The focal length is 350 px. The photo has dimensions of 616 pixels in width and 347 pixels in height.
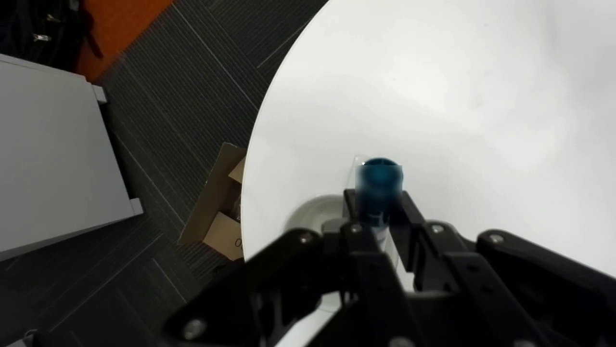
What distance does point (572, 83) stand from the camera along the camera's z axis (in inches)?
12.51

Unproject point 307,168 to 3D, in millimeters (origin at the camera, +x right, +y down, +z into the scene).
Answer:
(-4, -6, 367)

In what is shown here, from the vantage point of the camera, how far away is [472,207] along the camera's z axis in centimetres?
33.9

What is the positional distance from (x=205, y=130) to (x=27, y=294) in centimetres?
93.1

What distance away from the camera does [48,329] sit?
4.255 ft

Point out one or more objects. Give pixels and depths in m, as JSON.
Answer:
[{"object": "marker", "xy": [380, 177], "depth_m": 0.152}]

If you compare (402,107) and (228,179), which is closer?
(402,107)

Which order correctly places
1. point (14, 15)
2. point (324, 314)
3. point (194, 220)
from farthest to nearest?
point (14, 15), point (194, 220), point (324, 314)

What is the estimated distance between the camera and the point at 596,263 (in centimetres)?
32.0

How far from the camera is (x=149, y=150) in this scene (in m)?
1.176

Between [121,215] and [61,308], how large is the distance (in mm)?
514

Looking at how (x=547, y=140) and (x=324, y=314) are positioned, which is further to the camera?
(x=324, y=314)

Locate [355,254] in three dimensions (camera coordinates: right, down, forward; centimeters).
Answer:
(1.3, 2.4, 10.4)

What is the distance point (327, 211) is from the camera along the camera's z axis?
0.350 metres

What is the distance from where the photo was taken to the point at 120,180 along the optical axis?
113.8cm

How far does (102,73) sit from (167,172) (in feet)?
1.343

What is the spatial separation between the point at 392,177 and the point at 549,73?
10.41 inches

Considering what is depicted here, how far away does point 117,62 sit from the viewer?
1186 millimetres
